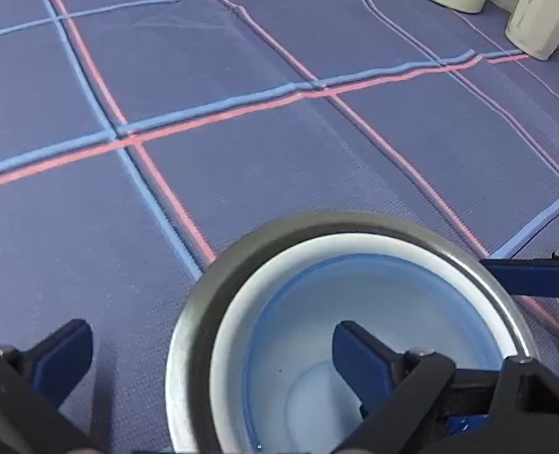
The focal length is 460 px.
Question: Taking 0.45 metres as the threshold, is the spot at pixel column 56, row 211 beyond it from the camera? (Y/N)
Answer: N

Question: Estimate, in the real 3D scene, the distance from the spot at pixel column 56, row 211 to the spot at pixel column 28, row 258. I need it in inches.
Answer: Approximately 1.2 inches.

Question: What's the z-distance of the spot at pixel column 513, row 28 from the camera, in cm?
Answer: About 49.4 centimetres.

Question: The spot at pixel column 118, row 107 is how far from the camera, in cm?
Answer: It's roughly 26.2 centimetres from the lens.

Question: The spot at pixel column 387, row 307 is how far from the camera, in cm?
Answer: I'd say 15.2 centimetres.

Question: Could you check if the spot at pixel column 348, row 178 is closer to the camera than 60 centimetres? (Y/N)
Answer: Y

